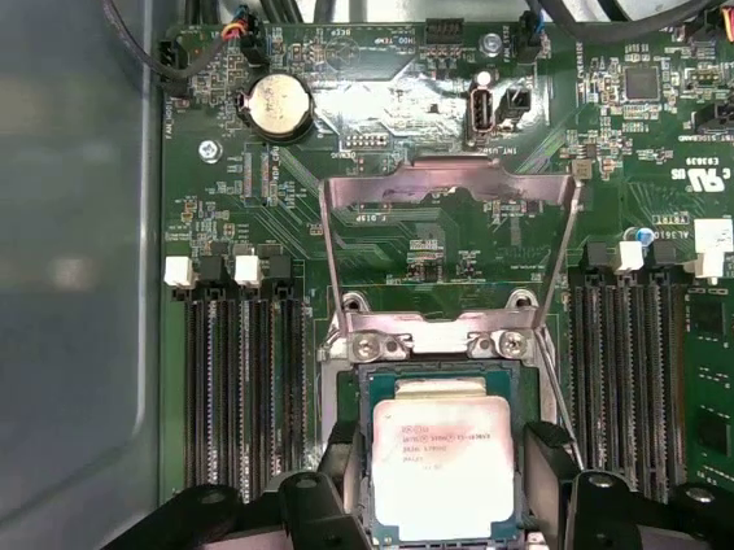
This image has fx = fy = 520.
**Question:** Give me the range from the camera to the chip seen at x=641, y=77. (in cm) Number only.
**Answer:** 17.5

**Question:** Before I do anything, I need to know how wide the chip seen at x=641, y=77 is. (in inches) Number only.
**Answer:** 0.5

